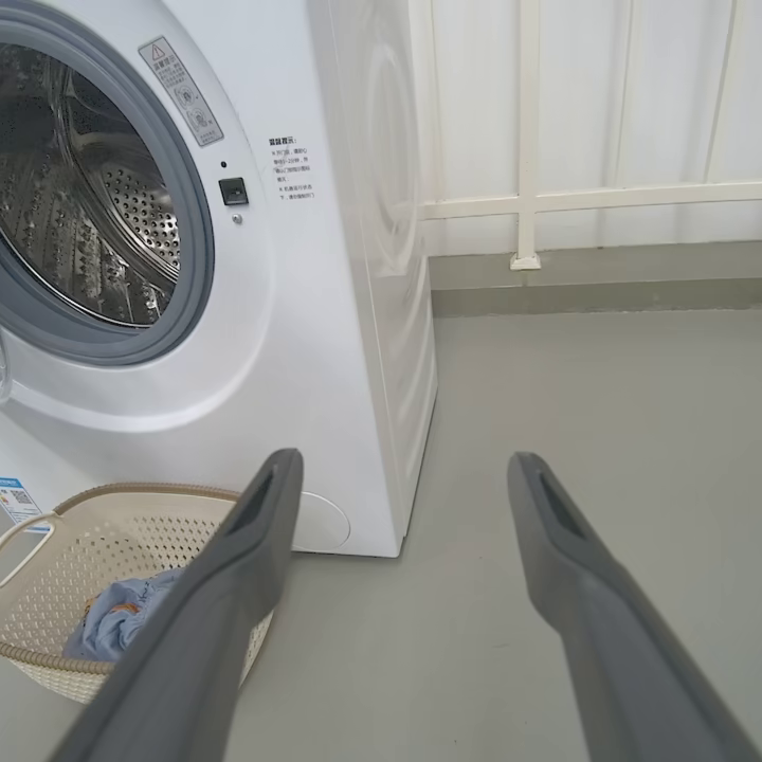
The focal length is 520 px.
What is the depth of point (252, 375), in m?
0.500
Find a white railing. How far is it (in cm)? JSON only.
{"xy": [665, 191], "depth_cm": 106.2}
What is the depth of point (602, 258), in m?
1.203
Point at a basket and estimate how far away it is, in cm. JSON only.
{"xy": [135, 545], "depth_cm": 64.0}
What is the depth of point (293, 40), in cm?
34.5
